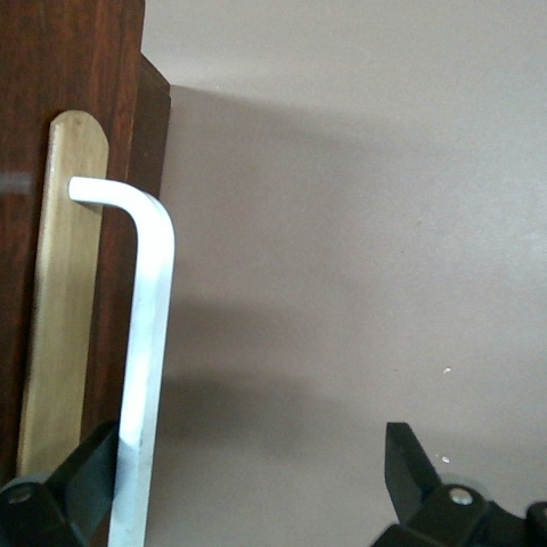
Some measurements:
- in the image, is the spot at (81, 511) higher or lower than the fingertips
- Lower.
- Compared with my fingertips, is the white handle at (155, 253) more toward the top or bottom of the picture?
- Top.
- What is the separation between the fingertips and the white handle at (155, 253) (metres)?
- 0.081 metres.
